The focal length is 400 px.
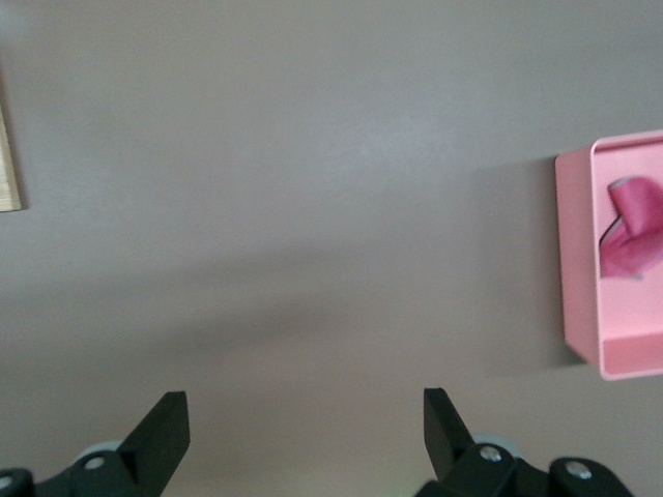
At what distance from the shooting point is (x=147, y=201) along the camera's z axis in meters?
0.605

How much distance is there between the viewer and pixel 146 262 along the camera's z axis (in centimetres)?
61.8

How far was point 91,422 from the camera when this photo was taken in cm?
65.5

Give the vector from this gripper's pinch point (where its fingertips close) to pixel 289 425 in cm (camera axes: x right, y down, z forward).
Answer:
(-6.2, 22.7, 49.2)

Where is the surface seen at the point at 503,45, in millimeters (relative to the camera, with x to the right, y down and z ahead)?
(246, -297, 575)

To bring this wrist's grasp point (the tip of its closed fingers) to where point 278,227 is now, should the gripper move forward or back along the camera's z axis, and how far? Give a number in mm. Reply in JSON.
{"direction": "forward", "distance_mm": 447}

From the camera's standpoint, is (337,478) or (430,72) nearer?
(430,72)

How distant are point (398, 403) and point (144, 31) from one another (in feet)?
2.244

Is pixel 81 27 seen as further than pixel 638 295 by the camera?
No

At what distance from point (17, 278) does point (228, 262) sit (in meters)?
0.334

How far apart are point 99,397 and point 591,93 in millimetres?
896

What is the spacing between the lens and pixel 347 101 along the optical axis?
586 mm

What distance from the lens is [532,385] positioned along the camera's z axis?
0.648 metres

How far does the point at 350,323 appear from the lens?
632 millimetres

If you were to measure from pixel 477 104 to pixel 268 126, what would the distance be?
30.8cm

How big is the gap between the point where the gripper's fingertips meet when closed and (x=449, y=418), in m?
0.062

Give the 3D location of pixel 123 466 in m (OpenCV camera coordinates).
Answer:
(-0.056, 0.058, 0.106)

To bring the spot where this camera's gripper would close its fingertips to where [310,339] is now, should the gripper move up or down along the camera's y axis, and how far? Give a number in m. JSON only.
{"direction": "down", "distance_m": 0.081}

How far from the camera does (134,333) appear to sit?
0.634 m

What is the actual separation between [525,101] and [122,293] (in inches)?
26.70

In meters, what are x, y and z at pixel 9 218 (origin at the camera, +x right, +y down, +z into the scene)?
(-0.496, -0.048, 0.608)

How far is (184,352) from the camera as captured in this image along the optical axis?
638mm

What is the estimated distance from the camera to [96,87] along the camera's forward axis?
0.582 m

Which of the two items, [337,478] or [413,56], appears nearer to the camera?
[413,56]

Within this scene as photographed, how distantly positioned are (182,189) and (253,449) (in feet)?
1.433
